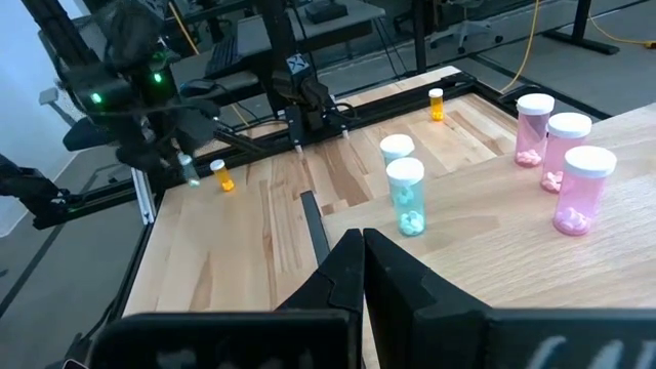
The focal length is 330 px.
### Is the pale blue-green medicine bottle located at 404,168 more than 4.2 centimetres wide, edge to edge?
No.

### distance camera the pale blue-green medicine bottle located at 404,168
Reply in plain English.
From the viewpoint of this photo, the pale blue-green medicine bottle located at 404,168 is 0.243 metres away.

